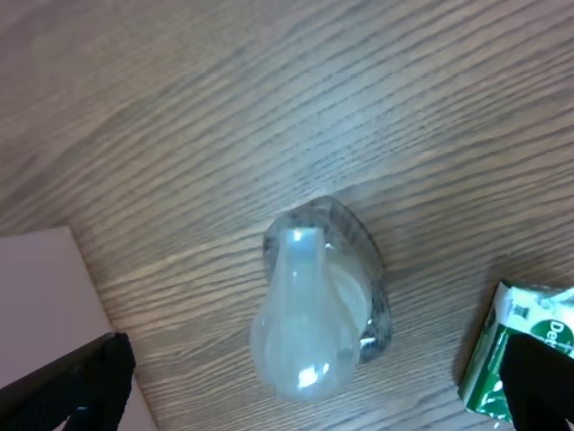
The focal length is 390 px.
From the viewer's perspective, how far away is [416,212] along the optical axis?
26.7 centimetres

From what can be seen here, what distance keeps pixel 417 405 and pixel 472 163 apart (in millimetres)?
180

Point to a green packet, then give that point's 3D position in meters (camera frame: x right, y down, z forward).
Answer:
(489,366), at (0.131, 0.097, 0.241)

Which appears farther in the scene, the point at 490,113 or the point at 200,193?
the point at 200,193

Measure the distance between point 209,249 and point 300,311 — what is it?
19.2 cm

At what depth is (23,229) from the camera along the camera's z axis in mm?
337

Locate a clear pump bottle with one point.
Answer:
(321, 301)

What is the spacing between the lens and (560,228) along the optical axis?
0.813 ft

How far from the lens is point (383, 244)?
0.900ft

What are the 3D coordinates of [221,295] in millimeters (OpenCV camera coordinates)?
(-50, 62, 305)

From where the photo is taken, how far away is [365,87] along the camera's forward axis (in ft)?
0.871

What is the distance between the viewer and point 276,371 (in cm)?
12.5

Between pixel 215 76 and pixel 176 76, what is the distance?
0.102ft

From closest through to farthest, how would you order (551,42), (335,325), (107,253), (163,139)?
(335,325) → (551,42) → (163,139) → (107,253)

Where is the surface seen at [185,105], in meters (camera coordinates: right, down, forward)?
(-0.075, -0.082, 0.295)

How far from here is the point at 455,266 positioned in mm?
265

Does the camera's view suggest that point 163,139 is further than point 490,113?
Yes

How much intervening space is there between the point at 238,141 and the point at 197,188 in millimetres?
48

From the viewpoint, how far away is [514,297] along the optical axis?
0.769ft
